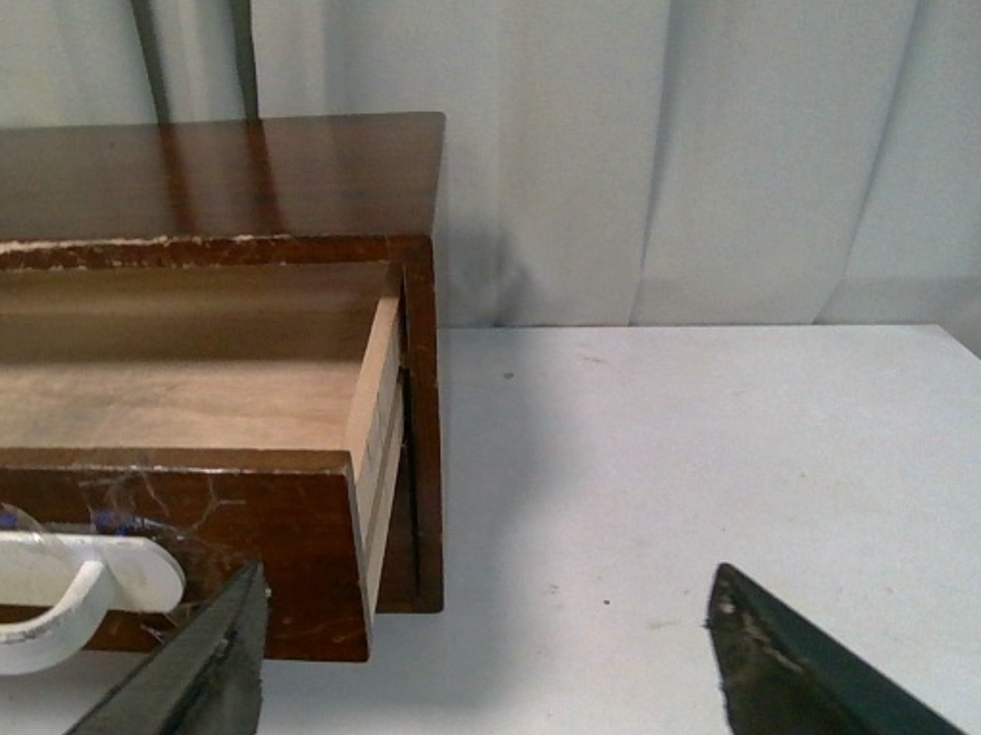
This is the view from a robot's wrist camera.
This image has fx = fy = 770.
Q: If we only count the gripper's forward direction, how far is the drawer at (206,410) from the fingertips, in cm? No need to be exact. Just the number.
A: 24
Q: Looking at the image, how far left or right of the fingertips is the drawer at (206,410), in cm? No need to be exact.
A: left: 10
